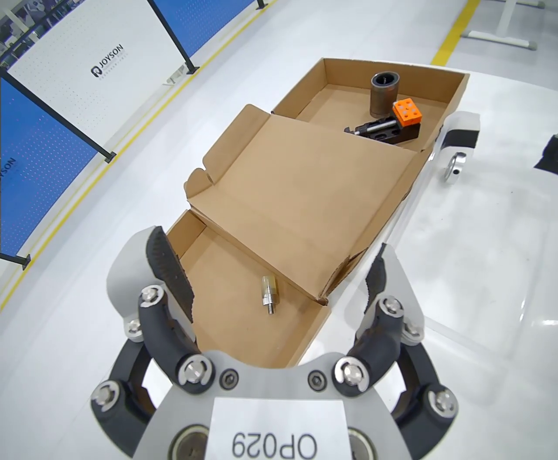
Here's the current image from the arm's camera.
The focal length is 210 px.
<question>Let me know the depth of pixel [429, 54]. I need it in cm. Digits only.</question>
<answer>138.1</answer>
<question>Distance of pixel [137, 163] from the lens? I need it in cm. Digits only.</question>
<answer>196.9</answer>
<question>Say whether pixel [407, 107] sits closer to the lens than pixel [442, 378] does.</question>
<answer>No.</answer>
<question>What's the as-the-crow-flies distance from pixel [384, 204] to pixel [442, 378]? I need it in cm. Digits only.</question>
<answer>23.2</answer>
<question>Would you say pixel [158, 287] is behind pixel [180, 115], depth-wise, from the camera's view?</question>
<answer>No.</answer>
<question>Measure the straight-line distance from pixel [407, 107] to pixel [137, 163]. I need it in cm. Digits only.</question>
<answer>226.7</answer>
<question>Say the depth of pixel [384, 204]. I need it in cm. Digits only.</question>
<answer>29.0</answer>
